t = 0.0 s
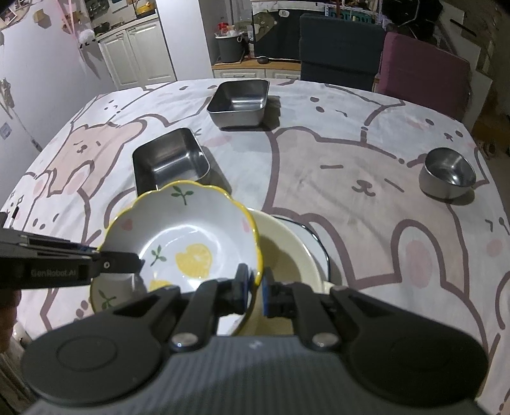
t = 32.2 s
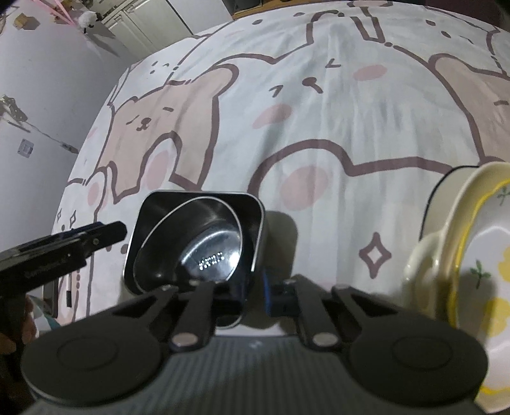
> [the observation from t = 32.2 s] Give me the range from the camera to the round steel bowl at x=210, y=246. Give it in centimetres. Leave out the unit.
20.1
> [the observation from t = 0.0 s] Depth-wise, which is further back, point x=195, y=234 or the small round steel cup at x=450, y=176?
small round steel cup at x=450, y=176
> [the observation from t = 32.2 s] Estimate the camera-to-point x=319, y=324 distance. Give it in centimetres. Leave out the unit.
6.3
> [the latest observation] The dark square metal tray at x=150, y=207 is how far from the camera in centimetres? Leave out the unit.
20.8
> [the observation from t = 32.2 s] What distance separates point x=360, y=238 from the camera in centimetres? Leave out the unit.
18.6
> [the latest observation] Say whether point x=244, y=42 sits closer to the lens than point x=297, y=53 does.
No.
